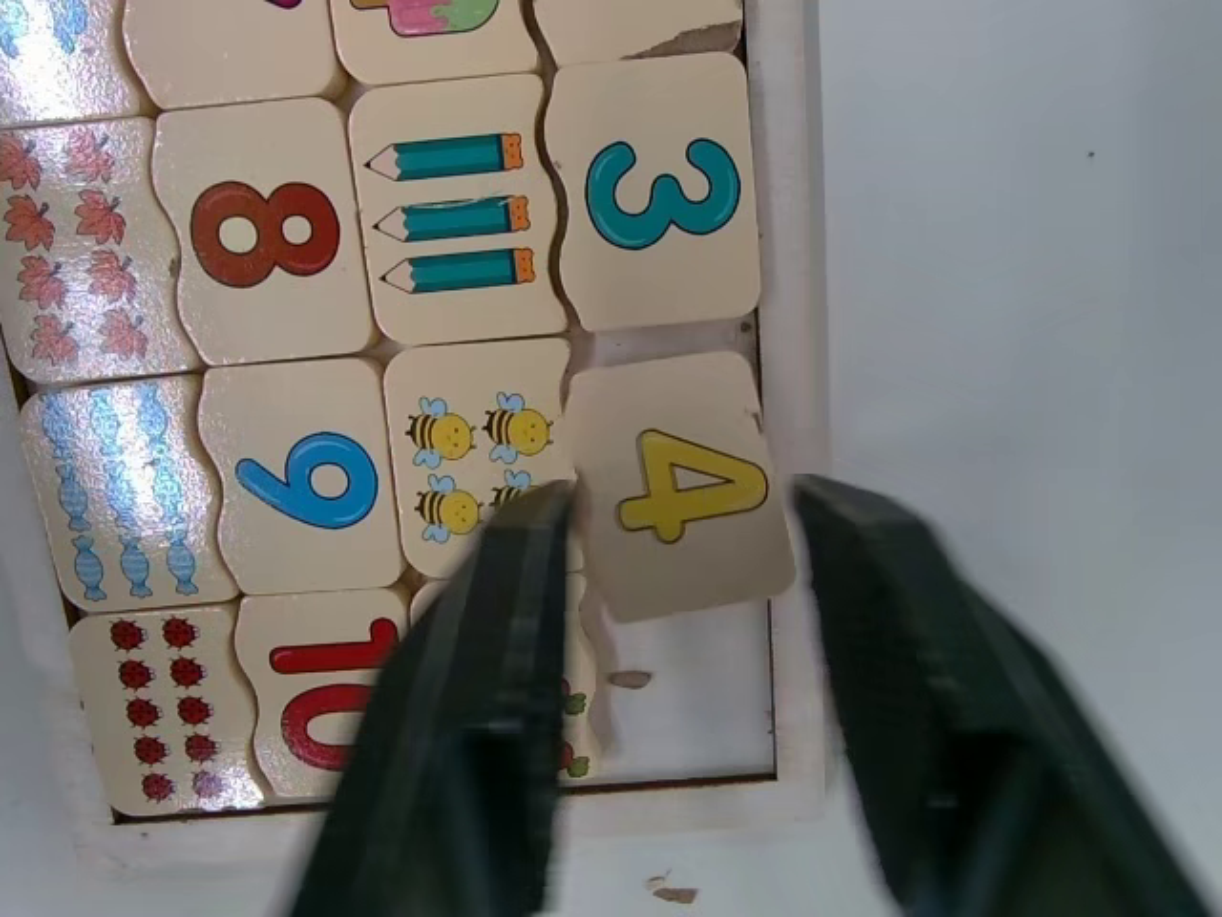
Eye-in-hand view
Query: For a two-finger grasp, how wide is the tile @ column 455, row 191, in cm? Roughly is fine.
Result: 3 centimetres.
